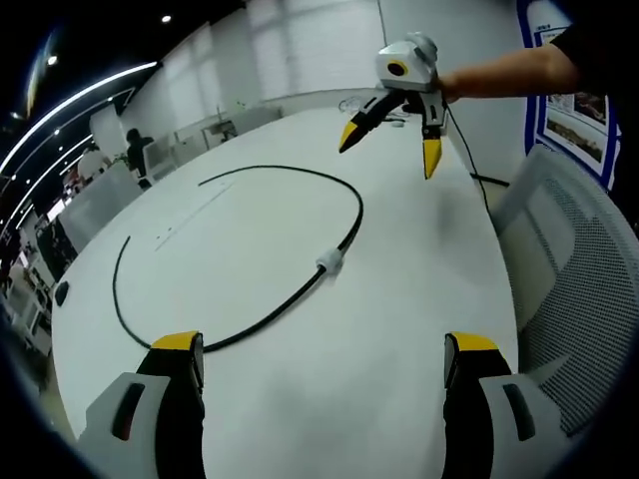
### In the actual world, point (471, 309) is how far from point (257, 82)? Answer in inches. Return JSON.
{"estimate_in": 126.4}

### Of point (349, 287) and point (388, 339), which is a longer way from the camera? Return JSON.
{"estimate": "point (349, 287)"}

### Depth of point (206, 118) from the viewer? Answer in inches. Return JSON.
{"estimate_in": 111.1}

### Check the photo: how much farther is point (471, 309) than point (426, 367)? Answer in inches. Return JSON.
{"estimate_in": 1.2}

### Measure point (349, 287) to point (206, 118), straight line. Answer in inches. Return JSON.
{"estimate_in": 157.0}

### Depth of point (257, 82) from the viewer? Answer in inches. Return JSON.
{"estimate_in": 86.4}

